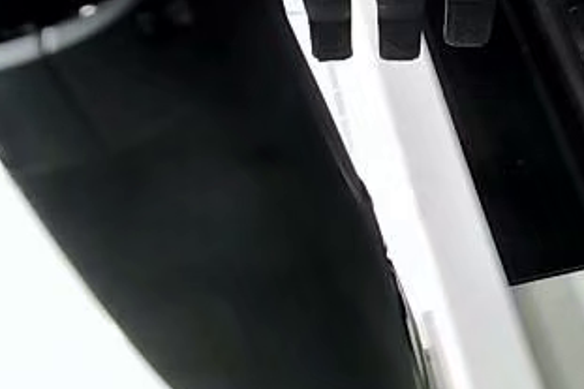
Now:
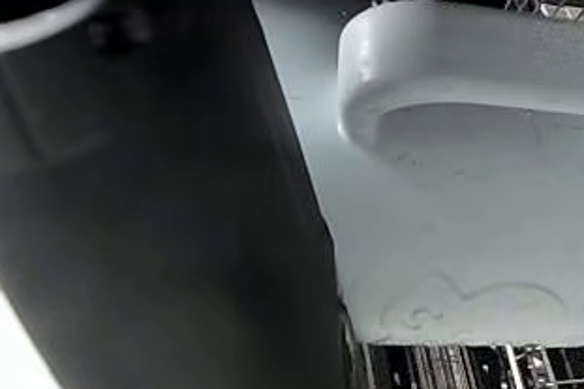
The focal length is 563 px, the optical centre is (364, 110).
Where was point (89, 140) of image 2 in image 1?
on the gripper
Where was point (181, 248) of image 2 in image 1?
on the gripper
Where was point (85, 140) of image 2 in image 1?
on the gripper
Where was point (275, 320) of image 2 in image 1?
on the gripper
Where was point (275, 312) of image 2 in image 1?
on the gripper
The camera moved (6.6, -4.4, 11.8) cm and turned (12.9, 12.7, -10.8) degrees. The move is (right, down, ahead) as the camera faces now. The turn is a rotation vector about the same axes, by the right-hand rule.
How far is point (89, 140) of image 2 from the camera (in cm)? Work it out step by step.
Same point in image 1: it moves with the camera, so can't triangulate
Estimated depth ≈ 5.0 cm
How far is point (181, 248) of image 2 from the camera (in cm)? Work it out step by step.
Same point in image 1: it moves with the camera, so can't triangulate
Estimated depth ≈ 5.7 cm
